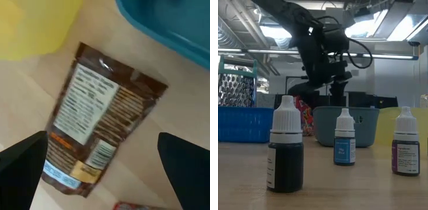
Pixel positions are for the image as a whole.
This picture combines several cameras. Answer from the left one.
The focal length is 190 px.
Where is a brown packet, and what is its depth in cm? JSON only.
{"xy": [97, 122], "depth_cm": 16.8}
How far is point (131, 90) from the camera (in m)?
0.156
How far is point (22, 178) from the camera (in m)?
0.076
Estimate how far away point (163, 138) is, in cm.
10.1
